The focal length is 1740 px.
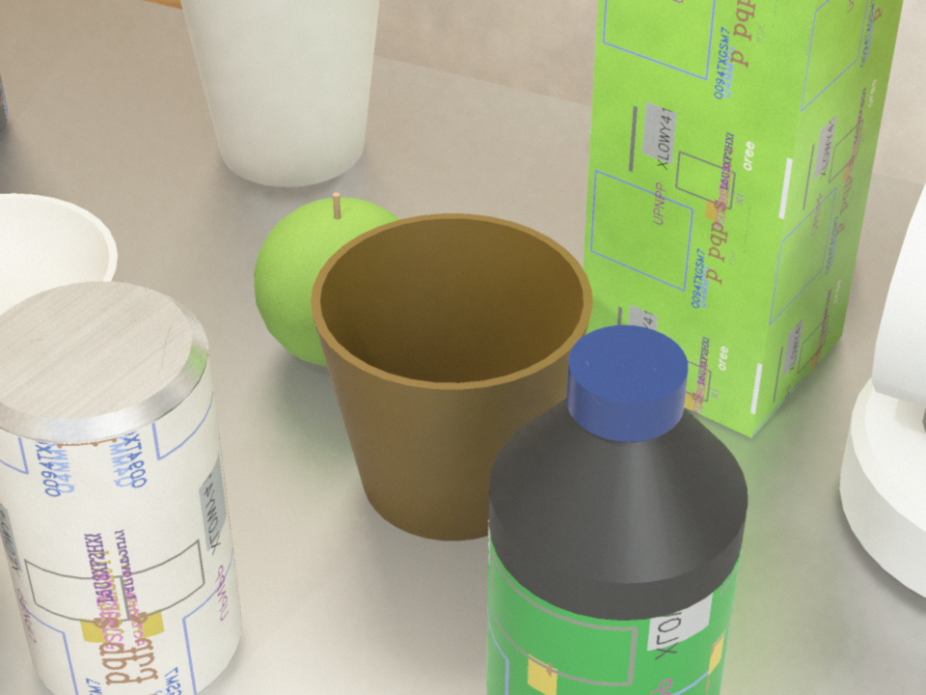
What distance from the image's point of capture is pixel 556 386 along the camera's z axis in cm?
54.7

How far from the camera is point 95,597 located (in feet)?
1.608

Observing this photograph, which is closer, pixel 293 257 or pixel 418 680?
pixel 418 680

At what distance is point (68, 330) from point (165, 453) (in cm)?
4.5

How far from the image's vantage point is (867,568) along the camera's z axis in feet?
1.892

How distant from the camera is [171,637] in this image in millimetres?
509

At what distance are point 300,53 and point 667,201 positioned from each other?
0.183 metres

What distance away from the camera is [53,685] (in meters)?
0.527

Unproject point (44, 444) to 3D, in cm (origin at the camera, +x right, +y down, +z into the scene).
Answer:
(-10.9, 2.5, 45.3)

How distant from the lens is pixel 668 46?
0.552 meters

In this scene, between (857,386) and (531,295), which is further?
(857,386)

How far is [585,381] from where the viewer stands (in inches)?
16.99

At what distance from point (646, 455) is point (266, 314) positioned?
23.0 cm

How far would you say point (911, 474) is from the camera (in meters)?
0.560

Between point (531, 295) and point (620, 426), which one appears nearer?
point (620, 426)

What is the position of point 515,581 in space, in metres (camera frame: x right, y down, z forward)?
(0.014, 0.062, 0.459)

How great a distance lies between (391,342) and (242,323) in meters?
0.091
